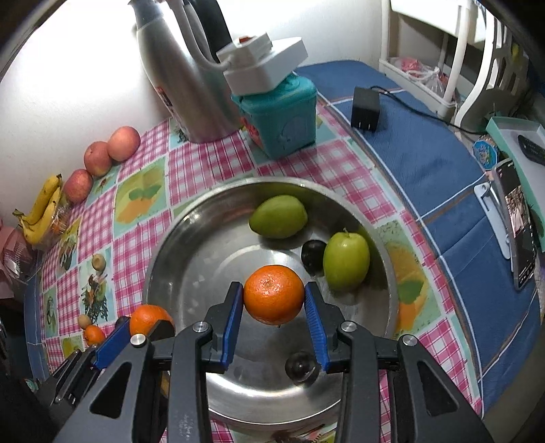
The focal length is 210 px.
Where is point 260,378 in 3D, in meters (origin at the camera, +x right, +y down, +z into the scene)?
(-0.010, 0.138, 0.167)

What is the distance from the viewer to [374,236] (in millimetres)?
165

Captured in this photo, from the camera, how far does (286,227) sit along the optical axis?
7.49 inches

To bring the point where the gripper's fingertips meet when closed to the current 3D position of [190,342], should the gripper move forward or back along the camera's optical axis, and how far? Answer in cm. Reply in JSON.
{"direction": "back", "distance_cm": 6.1}

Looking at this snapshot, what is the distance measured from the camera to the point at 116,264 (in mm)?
248

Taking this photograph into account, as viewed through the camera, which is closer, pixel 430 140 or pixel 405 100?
pixel 430 140

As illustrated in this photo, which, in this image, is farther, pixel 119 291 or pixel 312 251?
pixel 119 291

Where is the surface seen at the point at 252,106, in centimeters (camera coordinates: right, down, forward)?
(-1.9, -13.0, 18.3)

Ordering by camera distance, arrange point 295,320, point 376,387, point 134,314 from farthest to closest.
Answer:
point 295,320 > point 134,314 > point 376,387

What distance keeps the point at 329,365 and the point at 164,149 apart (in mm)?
393

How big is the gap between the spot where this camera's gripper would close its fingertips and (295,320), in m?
0.074

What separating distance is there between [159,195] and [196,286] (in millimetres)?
157

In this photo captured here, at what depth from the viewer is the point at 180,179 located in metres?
0.278

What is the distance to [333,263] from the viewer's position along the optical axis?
0.160 metres

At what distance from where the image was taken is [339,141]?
10.00 inches

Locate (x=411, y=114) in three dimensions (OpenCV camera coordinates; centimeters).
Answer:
(24.0, -20.6, 25.3)

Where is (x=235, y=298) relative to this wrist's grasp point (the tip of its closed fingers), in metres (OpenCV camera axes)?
(-0.020, -0.003, -0.025)

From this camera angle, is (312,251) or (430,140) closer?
(312,251)

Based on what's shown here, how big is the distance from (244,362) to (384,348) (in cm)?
15.1

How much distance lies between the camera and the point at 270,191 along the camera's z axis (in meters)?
0.210

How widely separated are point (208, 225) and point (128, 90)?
36.4 cm

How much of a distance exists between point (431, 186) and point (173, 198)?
0.346m

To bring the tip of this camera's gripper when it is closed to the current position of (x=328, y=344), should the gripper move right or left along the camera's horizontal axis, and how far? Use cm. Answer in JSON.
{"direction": "right", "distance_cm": 2.1}

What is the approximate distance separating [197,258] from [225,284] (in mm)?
45

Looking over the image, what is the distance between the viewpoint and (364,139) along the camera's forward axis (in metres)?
0.247

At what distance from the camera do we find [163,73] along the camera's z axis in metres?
0.184

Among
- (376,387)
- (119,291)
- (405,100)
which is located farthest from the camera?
(405,100)
